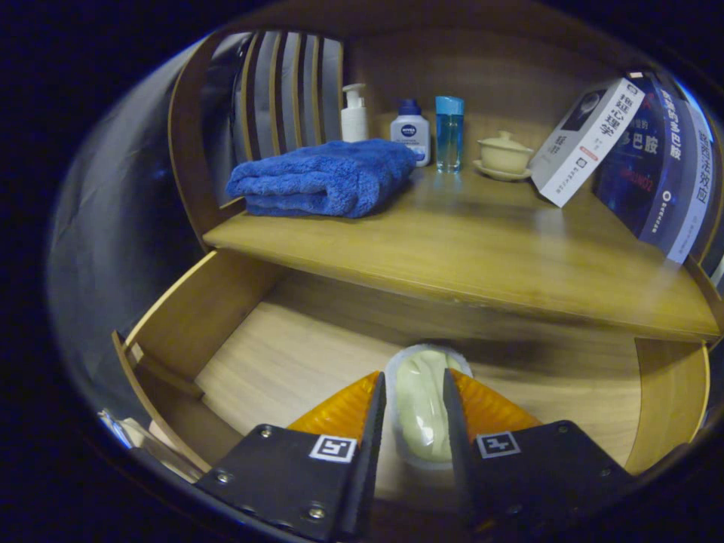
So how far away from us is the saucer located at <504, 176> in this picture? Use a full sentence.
The z-distance from the camera to the saucer located at <504, 176> is 25.8 centimeters.
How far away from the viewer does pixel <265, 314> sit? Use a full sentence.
Seen from the camera, pixel <265, 314> lies at a depth of 29.7 centimeters.
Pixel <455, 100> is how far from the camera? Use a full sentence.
The depth of pixel <455, 100> is 23.1 centimeters.
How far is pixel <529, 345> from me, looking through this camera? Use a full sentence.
The z-distance from the camera to pixel <529, 345> is 19.2 centimeters.
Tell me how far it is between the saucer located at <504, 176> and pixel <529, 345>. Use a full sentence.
The saucer located at <504, 176> and pixel <529, 345> sit about 23.9 centimeters from each other.
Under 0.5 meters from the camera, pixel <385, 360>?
Yes
